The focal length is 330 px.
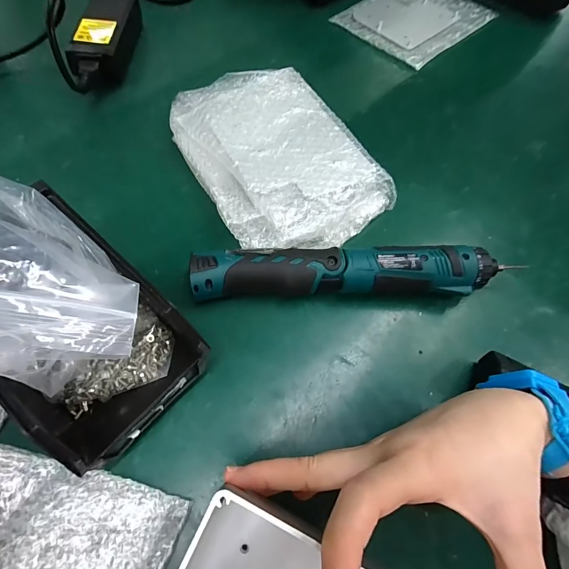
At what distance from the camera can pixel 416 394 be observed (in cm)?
27.1

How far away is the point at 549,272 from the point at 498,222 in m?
0.068

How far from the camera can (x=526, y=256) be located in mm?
351

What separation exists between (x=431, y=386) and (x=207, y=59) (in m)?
0.490

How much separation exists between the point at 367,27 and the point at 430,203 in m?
0.314

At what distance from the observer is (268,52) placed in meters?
0.482

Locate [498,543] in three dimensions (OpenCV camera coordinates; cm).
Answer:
(9.5, 11.6, 15.1)

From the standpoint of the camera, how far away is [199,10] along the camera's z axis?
513 mm

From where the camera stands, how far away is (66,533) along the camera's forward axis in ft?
0.629

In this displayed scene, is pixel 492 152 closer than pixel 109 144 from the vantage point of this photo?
No

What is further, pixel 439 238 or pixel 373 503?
pixel 439 238

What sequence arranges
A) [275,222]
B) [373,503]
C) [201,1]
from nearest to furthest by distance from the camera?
1. [373,503]
2. [275,222]
3. [201,1]

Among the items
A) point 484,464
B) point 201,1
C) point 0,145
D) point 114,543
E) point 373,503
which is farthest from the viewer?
point 201,1

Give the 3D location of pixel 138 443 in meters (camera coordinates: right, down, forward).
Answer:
(-0.107, 0.115, 0.226)

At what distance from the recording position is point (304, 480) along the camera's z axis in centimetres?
16.7

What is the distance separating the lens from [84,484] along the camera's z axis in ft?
0.664

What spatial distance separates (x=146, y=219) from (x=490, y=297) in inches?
13.11

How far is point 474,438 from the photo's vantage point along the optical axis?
172 mm

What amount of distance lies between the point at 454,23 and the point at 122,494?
0.720 meters

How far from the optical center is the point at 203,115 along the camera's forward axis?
36.2cm

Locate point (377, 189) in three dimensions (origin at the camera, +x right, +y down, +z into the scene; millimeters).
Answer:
(89, -92, 344)

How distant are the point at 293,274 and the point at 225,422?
125mm

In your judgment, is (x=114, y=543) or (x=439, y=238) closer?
(x=114, y=543)
